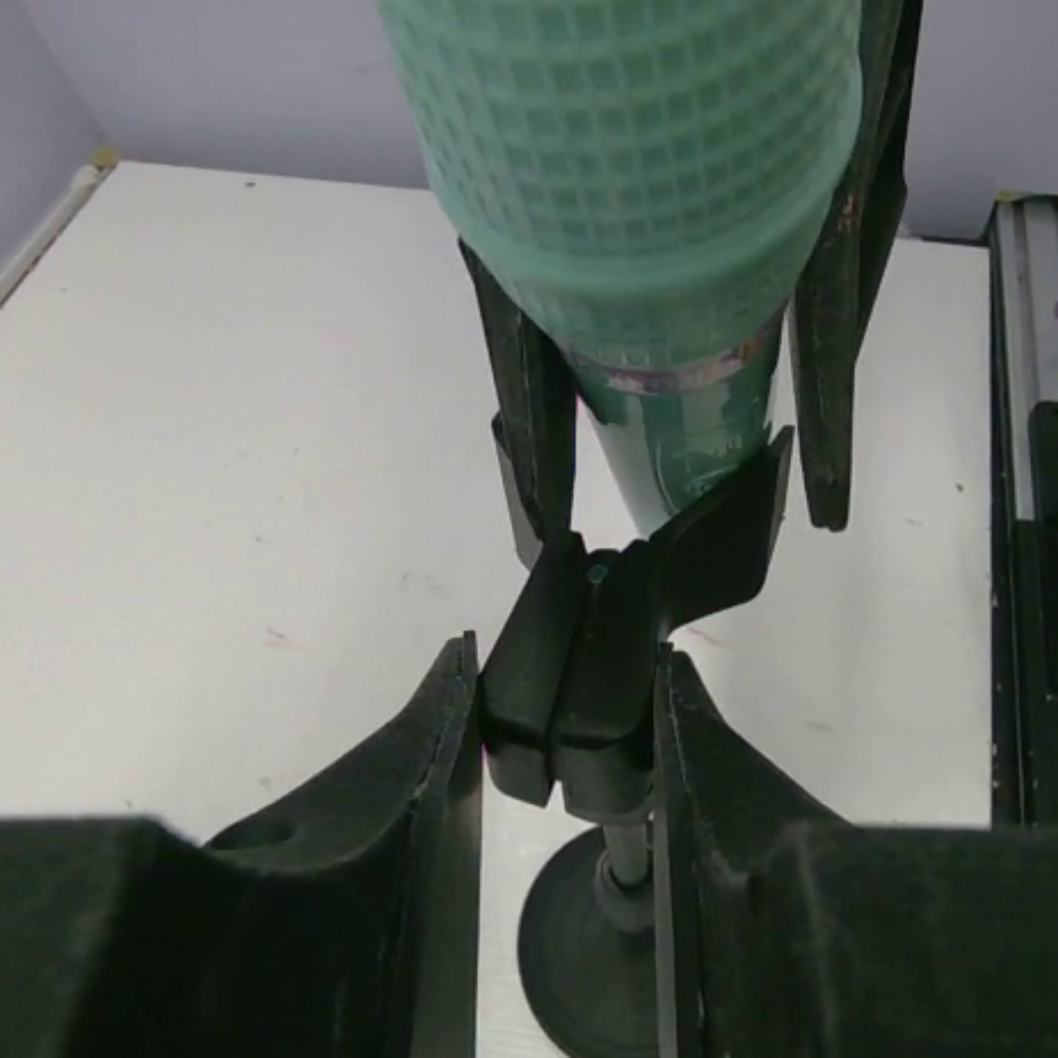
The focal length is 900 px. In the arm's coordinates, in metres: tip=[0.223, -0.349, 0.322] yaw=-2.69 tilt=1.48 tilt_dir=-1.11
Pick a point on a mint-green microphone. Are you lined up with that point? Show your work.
Mint-green microphone: pixel (636, 158)
Spot straight below the gripper: (580, 671)
Gap right in the picture: about 0.013 m
Gap up in the picture: about 0.006 m
Picture right, in the arm's axes = (cos(yaw), sin(yaw)) = (cos(-2.69), sin(-2.69)) = (-0.900, -0.436)
Picture up, in the arm's axes = (-sin(yaw), cos(yaw)) = (0.436, -0.900)
Move = gap right * picture right + gap up * picture up = 0.013 * (-0.900, -0.436) + 0.006 * (0.436, -0.900) = (-0.009, -0.011) m
Target = tip + move = (0.223, -0.349) + (-0.009, -0.011) = (0.214, -0.360) m
Distance to move = sqrt((-0.009)^2 + (-0.011)^2) = 0.014 m
Lined up (within 0.02 m)? 0.014 < 0.02, so yes
